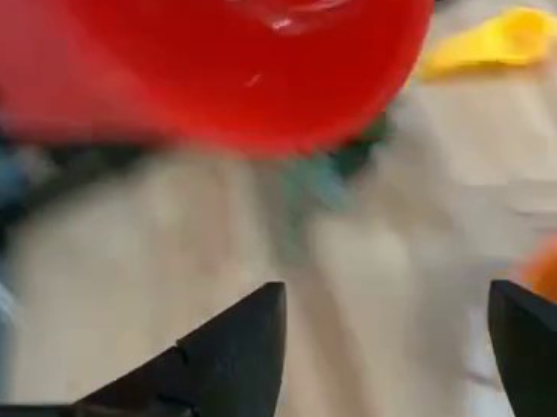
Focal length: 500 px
What's the 3D distance pixel (136, 318) to pixel (268, 235)?

It's about 167 millimeters.

At what distance from the camera does pixel (126, 151) appear?

It's 629 millimeters away.

What's the camera depth reading for pixel (416, 261)?

404 millimeters.

Guess how far pixel (299, 223) is from the lens.

I'd estimate 476 millimeters.

Give the 3D distance separating pixel (176, 315) and pixel (299, 223).

Around 156 millimeters.

Which of pixel (136, 318) or pixel (378, 303) is the shorter distance from the camera?

Pixel (378, 303), by the look of it.

Estimate how far pixel (416, 261) lies from pixel (378, 303) in the physical scene.

Roughly 47 millimeters.

